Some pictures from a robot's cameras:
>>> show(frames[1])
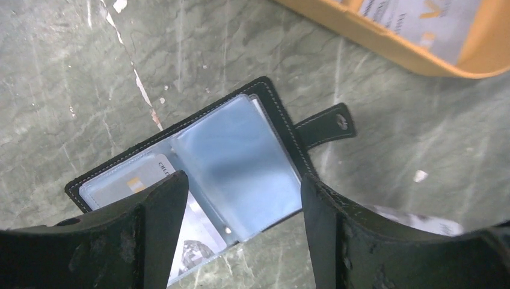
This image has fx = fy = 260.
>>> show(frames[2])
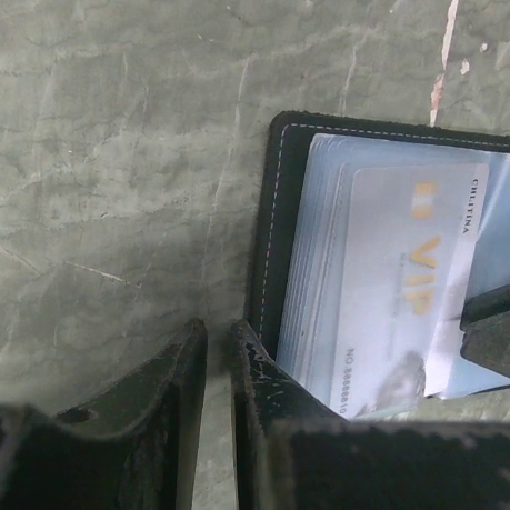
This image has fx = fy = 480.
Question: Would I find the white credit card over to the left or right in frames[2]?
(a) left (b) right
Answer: (b) right

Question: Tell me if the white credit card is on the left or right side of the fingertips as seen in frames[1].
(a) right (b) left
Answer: (a) right

